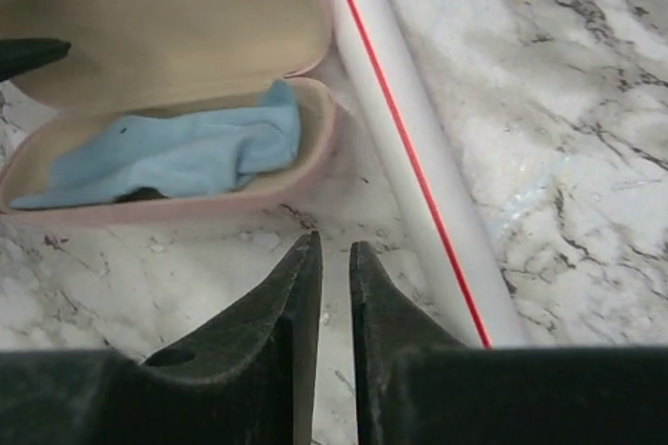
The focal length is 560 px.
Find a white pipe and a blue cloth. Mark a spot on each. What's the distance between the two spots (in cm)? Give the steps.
White pipe: at (448, 235), depth ≈ 18.7 cm
Blue cloth: at (210, 152), depth ≈ 21.0 cm
Offset in the image plane ≈ 9.0 cm
Depth offset = 21.0 - 18.7 = 2.3 cm
Distance = sqrt(offset in the image plane^2 + depth offset^2) = sqrt(9.0^2 + 2.3^2) = 9.3 cm
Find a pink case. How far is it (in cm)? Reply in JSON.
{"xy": [178, 26], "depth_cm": 22.2}
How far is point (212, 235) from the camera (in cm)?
24.4
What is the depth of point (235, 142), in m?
0.210
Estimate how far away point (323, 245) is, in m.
0.229
